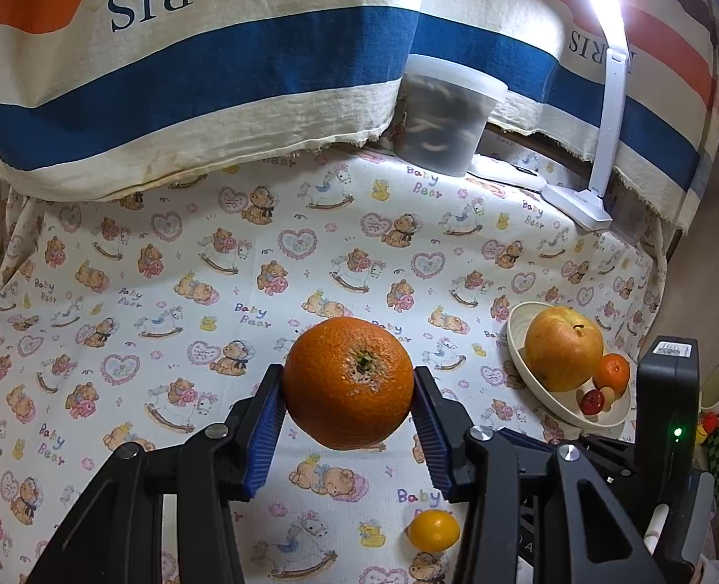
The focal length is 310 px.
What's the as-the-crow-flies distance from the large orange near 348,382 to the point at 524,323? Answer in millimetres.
roughly 323 millimetres
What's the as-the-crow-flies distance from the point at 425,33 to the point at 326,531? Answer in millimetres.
roughly 429 millimetres
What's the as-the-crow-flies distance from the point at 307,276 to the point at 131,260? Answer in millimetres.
roughly 190 millimetres
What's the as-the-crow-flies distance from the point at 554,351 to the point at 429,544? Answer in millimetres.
roughly 193 millimetres
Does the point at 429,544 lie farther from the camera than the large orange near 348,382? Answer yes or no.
yes
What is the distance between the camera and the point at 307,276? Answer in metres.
0.304 metres, roughly.
